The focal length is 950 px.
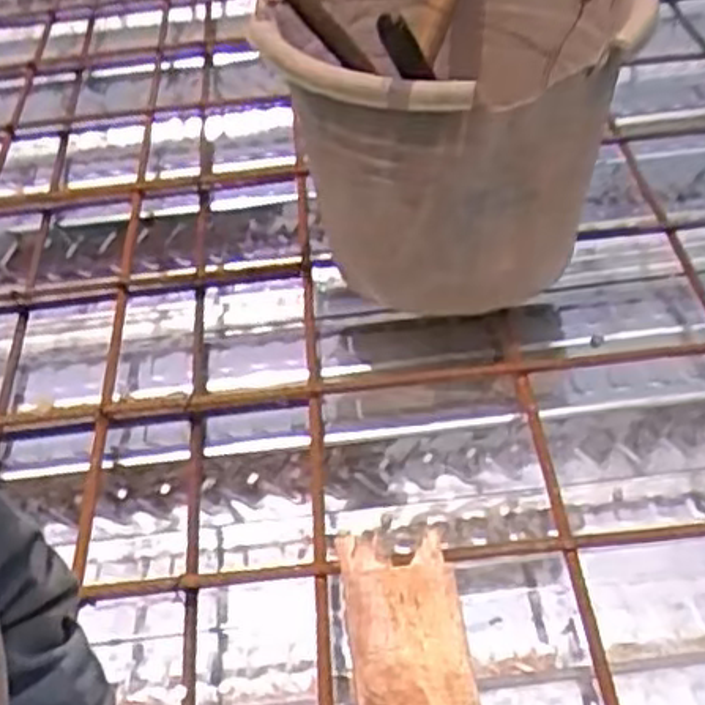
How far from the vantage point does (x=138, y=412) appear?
0.677 meters

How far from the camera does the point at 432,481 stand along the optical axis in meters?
0.685

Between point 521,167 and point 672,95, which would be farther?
point 672,95

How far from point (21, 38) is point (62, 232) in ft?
1.342

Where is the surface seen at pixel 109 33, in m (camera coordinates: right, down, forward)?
(-0.322, -0.420, 1.294)

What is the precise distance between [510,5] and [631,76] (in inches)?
12.52

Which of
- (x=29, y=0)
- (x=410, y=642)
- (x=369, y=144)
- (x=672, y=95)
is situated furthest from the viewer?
(x=29, y=0)

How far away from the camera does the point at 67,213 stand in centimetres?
91.0

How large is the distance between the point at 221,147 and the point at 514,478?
0.578m

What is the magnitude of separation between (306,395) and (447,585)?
0.734 feet

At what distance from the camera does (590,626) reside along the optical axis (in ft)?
1.755

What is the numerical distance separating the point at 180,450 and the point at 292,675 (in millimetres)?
177

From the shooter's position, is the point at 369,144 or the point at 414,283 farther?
the point at 414,283

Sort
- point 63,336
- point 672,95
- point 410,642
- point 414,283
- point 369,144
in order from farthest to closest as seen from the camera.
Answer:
point 672,95
point 63,336
point 414,283
point 369,144
point 410,642

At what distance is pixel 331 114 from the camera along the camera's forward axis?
0.596m

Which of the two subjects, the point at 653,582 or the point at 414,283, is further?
the point at 414,283

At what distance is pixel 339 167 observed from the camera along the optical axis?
0.640 meters

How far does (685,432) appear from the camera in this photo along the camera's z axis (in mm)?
692

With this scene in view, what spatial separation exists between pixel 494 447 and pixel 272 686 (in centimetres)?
23.0

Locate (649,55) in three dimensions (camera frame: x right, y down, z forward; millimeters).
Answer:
(307, -306, 1019)

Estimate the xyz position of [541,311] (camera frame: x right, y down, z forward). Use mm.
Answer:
(154, -33, 783)

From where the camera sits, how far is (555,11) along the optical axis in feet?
2.418

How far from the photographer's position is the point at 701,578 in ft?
2.023
